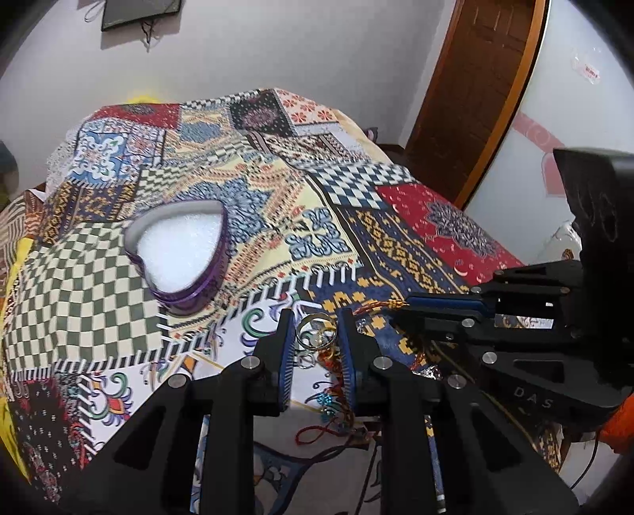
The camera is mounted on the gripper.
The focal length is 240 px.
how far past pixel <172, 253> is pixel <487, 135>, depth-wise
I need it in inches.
around 42 inches
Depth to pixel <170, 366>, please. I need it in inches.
around 5 inches
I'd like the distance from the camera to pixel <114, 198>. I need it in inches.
around 10 inches
